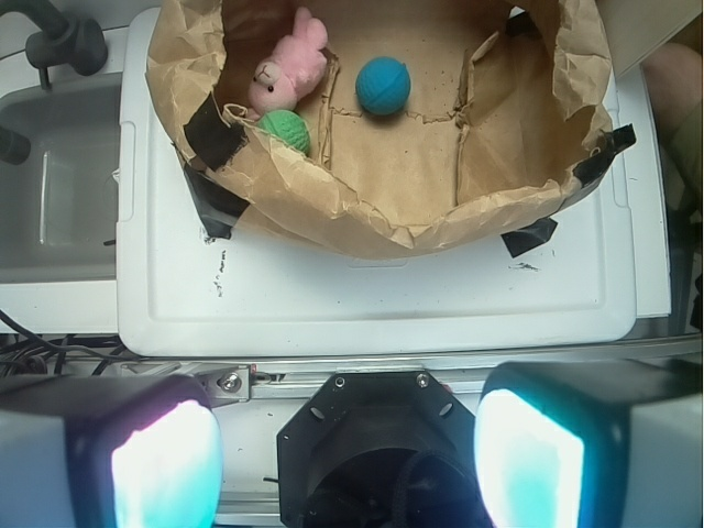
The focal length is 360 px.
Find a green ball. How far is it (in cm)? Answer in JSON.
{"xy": [287, 128], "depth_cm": 24.9}
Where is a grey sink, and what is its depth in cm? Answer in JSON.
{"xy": [54, 186], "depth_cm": 35.0}
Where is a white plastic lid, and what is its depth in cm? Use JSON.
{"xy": [362, 297], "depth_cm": 28.1}
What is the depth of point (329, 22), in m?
0.286
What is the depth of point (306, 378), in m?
0.280
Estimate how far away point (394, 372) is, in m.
0.273
